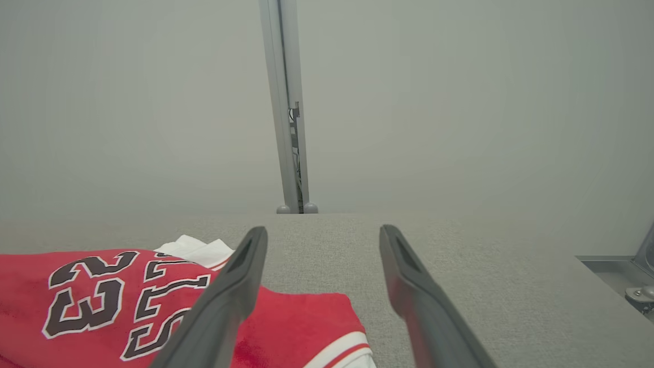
[request] How far away does the spot at (62, 36) sit from the point where this was shot?
(A) 23.2 inches
(B) 48.3 inches
[reply] A
[request] The spot at (497, 48) — depth?
(A) 36.7 inches
(B) 14.7 inches
(C) 58.1 inches
(D) 23.2 inches
[reply] D
[request] For the spot at (377, 173) and the spot at (300, 323), how much farther from the camera is the first?
(A) 20.7 inches
(B) 53.8 inches
(C) 33.4 inches
(D) 86.8 inches
[reply] A
[request] Find the distance between the spot at (241, 295) and the camera.
(A) 6.3 inches
(B) 1.6 inches
(C) 3.2 inches
[reply] C
